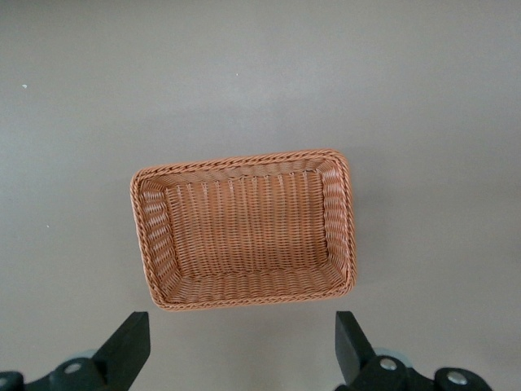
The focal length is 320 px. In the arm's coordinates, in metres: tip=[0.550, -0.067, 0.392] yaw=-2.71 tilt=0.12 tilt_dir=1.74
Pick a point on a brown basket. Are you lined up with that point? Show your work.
Brown basket: at (252, 230)
Spot straight below the gripper: (263, 190)
Gap right in the image ≈ -0.021 m
Gap up in the image ≈ -0.072 m
Image right, in the arm's axes = (cos(yaw), sin(yaw)) = (cos(-2.71), sin(-2.71)) = (-0.908, -0.418)
Image up, in the arm's axes = (-sin(yaw), cos(yaw)) = (0.418, -0.908)
Move = gap right * image right + gap up * image up = -0.021 * (-0.908, -0.418) + (-0.072) * (0.418, -0.908) = (-0.011, 0.074) m
Goal = tip + move = (0.550, -0.067) + (-0.011, 0.074) = (0.539, 0.007) m
Distance to move = sqrt((-0.011)^2 + 0.074^2) = 0.075 m
Lined up (within 0.02 m)? 0.075 >= 0.02, so no
